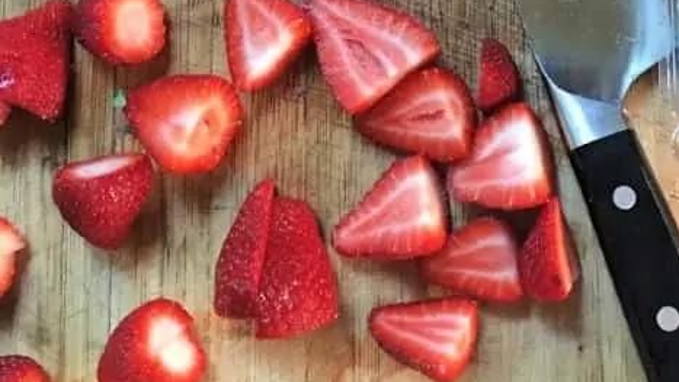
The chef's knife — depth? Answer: The camera is 619 mm from the chef's knife.
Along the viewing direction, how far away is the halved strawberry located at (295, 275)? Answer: Looks like 607 mm.
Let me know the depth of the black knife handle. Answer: I'd say 602 mm.
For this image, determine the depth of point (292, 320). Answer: Close to 604 mm.
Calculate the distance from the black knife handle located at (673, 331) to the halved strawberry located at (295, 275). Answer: It comes to 123 mm.
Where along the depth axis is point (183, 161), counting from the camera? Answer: 616 mm.
